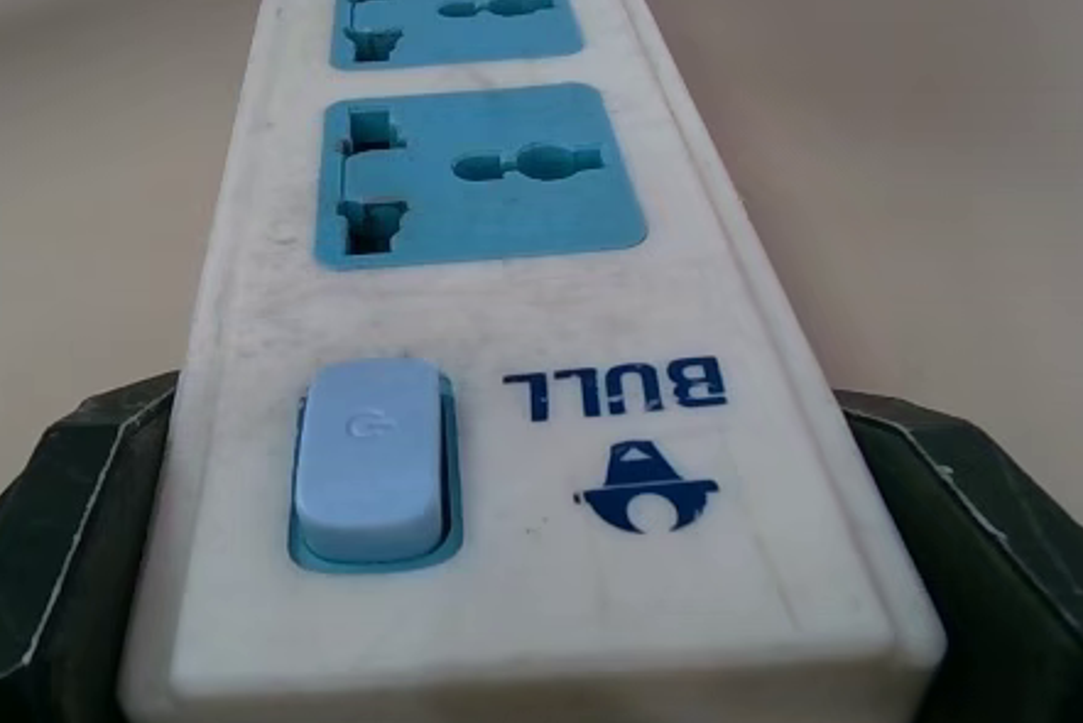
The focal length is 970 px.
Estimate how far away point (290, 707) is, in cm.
6.2
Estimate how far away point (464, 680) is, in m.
0.061
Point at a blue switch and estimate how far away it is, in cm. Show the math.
Position in the image: (366, 461)
Edges: (295, 464), (454, 464)
Size in pixels = 454 − 295 = 159 px
Real size ≈ 1.2 cm
Distance from the camera = focal length × real size ÷ size in pixels = 970 × 1.2 ÷ 159 = 7.3 cm
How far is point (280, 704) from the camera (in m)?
0.062
